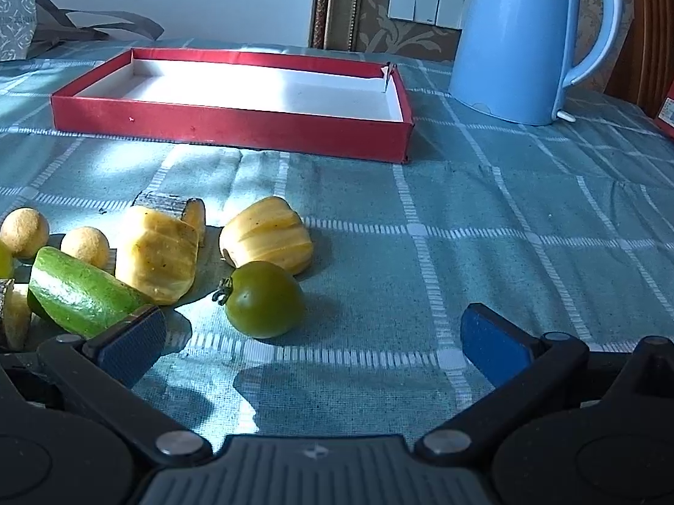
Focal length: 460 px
Query: If a gripper carried one of them right in front of its camera, which would leave more of the scene visible, the green tomato seen at (264,298) or the blue kettle seen at (526,32)?
Result: the green tomato
Query: Sweeping across the image from its left edge, which of the blue kettle seen at (526,32) or the green tomato seen at (264,298) would the gripper draw level with first?
Result: the green tomato
Query: Which horizontal direction in the camera image points from the blue kettle seen at (526,32) toward the green tomato seen at (264,298): left or right?
Result: left
Query: Answer false or true: the green tomato seen at (264,298) would be the shorter one if set beside the blue kettle seen at (526,32).
Result: true
Query: Suppose the shallow red tray seen at (227,127) gets bumped rightward in the photo. Does that move it toward the centre?
Result: yes
